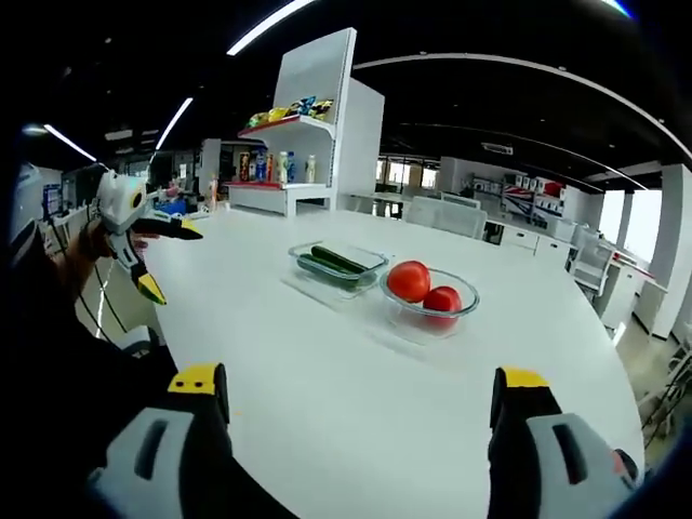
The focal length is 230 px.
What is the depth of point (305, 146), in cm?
130.8
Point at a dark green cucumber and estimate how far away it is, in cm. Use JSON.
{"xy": [320, 253], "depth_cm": 51.9}
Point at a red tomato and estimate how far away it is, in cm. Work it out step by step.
Position in the image: (409, 278)
Endpoints: (387, 281), (429, 281)
Size in the image = 429 - 387 = 42 px
Physical size ~ 6.8 cm
Distance from the camera = focal length * physical size / size in the image = 230 * 6.8 / 42 = 37.2 cm
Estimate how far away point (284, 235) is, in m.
0.812
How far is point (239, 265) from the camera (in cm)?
52.4
